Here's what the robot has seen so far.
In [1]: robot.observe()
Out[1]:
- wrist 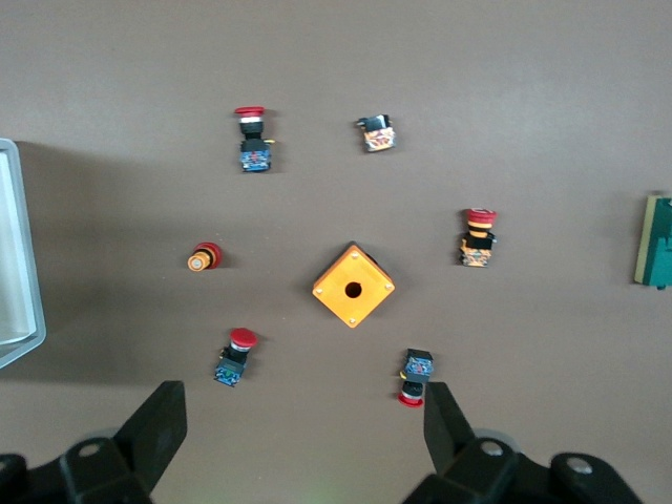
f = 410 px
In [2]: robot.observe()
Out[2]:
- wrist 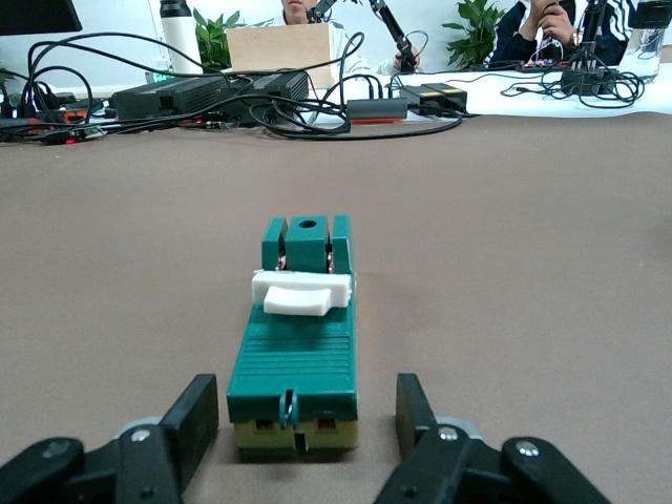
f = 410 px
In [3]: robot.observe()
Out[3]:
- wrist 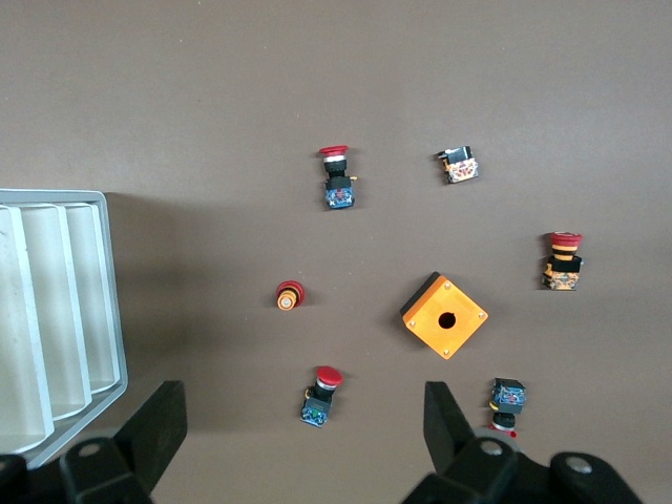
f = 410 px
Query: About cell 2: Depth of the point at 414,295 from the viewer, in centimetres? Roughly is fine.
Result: Looks like 22 centimetres.
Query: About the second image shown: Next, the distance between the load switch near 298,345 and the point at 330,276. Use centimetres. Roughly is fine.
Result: I get 3 centimetres.
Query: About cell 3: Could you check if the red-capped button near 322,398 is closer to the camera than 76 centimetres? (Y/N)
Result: Y
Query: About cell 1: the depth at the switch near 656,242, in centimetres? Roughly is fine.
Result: I'd say 54 centimetres.
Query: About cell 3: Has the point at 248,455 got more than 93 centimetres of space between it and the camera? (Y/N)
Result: N
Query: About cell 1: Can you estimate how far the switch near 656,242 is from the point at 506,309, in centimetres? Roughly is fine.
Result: That's roughly 21 centimetres.
